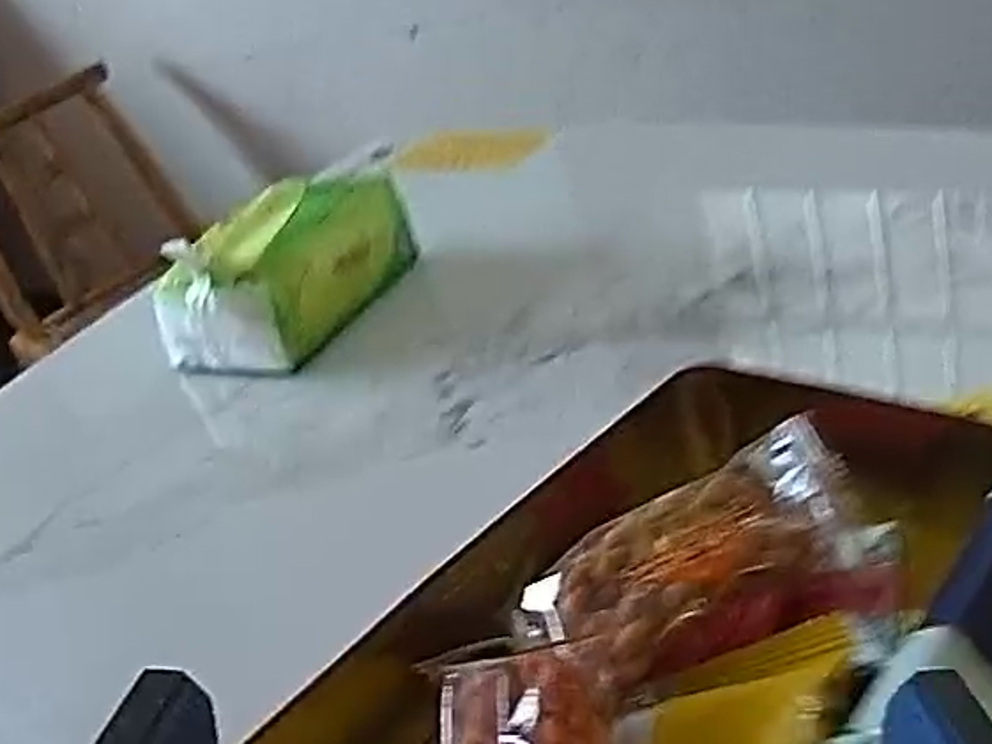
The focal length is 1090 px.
### How long is the green tissue pack in actual size? No need to be exact.
About 156 millimetres.

